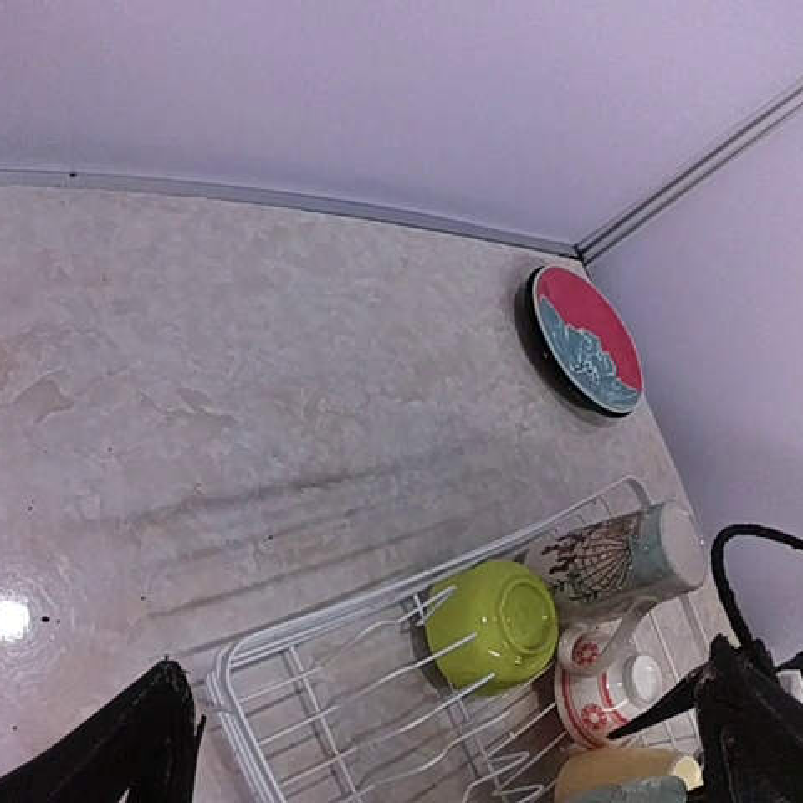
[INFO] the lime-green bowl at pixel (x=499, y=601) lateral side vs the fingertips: right
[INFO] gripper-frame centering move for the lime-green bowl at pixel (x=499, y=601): right 1.8 inches and down 8.6 inches
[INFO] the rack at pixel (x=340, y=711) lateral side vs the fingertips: left
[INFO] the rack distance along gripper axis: 6.8 inches
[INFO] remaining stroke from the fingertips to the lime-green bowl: 9.4 inches
